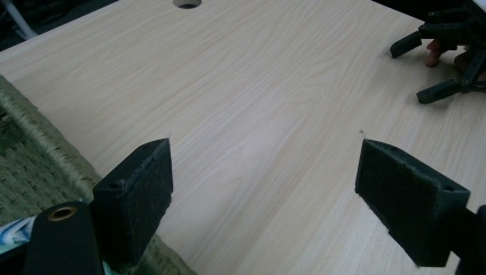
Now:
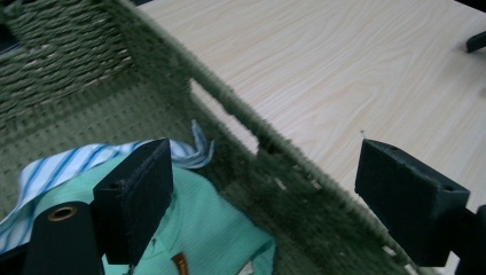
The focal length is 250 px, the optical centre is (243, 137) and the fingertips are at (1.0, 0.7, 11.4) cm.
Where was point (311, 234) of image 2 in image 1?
out of view
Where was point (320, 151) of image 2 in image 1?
[247, 190]
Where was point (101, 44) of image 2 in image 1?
out of view
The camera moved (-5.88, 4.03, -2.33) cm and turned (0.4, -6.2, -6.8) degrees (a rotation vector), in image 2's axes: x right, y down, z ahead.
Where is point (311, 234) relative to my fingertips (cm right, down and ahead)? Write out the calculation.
In image 1: out of view, so can't triangulate
Depth ≈ 17.6 cm
Right of the camera = (x − centre x) × depth ÷ focal length = (311 − 243) × 17.6 ÷ 250 = 4.8 cm
Down from the camera = (y − centre y) × depth ÷ focal length = (234 − 137) × 17.6 ÷ 250 = 6.8 cm
From the fingertips = (right, down, depth) − fingertips = (4.8, 6.8, 17.6) − (1.0, 0.7, 11.4) = (3.8, 6.1, 6.2) cm
Is that point where the fingertips would close? no
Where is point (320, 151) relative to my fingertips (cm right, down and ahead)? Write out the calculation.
In image 1: (247, 190)
Lens distortion: small
Corrected for the turn = (247, 190) rotated by (-0.4, 6.2, 6.8) degrees = (268, 194)
Parallax in x = 268 − 320 = -52 px
Pixels from centre = 268 − 243 = 25 px
Depth = (focal length × move right − pixels from centre × move ahead) ÷ parallax = (250 × (-5.88) − 25 × (-2.33)) ÷ (-52) = (-1470 − (-58.25)) ÷ (-52) = -1411.75 ÷ (-52) = 27.1 cm
Right of the camera = (x − centre x) × depth ÷ focal length = (320 − 243) × 27.1 ÷ 250 = 8.3 cm
Down from the camera = (y − centre y) × depth ÷ focal length = (151 − 137) × 27.1 ÷ 250 = 1.5 cm
From the fingertips = (right, down, depth) − fingertips = (8.3, 1.5, 27.1) − (1.0, 0.7, 11.4) = (7.3, 0.8, 15.7) cm
Is that point where the fingertips would close? no
